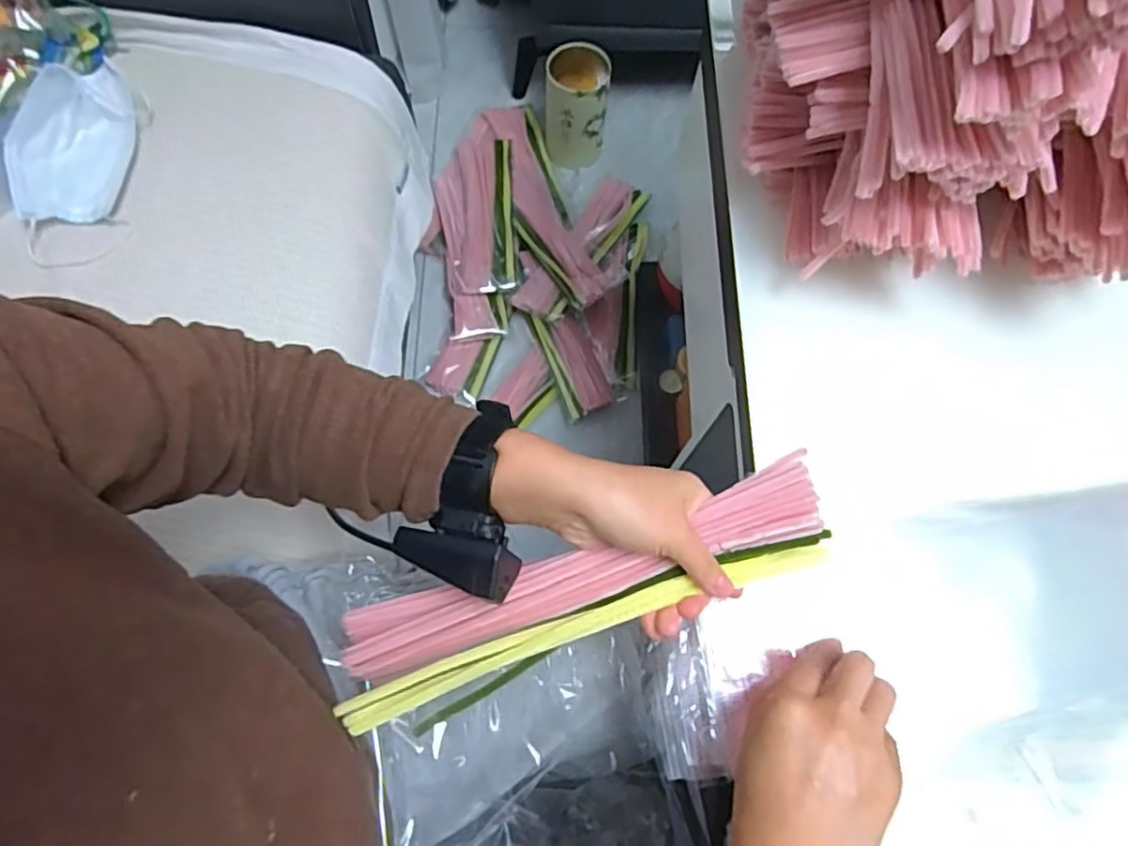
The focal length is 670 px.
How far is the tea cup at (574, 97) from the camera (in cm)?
114.3
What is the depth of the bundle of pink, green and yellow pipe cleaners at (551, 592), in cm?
39.7
